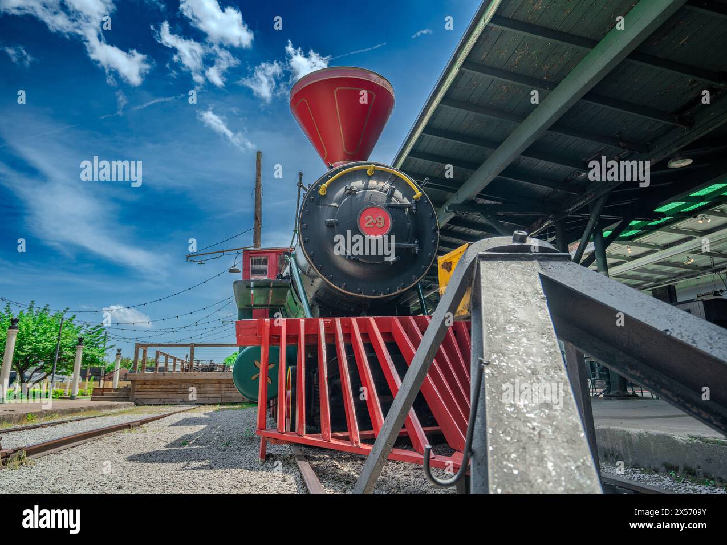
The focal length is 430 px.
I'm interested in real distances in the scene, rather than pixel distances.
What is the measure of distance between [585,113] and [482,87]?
1369mm

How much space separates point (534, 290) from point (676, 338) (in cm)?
33

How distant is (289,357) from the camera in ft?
14.6

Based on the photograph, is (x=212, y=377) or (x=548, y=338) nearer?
(x=548, y=338)

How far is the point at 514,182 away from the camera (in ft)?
23.8

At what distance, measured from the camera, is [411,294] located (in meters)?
4.80

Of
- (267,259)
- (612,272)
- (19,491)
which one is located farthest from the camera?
(612,272)

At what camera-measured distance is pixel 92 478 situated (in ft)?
10.0

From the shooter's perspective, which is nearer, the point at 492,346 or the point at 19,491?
the point at 492,346

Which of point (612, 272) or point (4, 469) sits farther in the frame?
point (612, 272)

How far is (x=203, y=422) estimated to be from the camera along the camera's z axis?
736 cm

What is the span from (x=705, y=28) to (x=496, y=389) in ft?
16.8

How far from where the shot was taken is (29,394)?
20967 millimetres

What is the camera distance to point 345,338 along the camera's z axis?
151 inches

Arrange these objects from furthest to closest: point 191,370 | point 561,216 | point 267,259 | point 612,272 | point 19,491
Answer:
point 191,370 → point 612,272 → point 267,259 → point 561,216 → point 19,491

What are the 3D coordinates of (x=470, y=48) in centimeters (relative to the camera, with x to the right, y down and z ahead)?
(121, -255, 487)

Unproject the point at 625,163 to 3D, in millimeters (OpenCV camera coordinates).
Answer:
(3742, -1553, 6126)

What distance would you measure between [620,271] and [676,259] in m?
1.37

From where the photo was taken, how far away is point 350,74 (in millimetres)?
4907

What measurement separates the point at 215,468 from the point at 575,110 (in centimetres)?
568

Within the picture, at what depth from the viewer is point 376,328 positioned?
369 centimetres

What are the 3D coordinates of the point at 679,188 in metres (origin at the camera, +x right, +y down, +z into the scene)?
(4.89, -1.29, 6.62)

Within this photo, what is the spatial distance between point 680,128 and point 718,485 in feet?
15.1
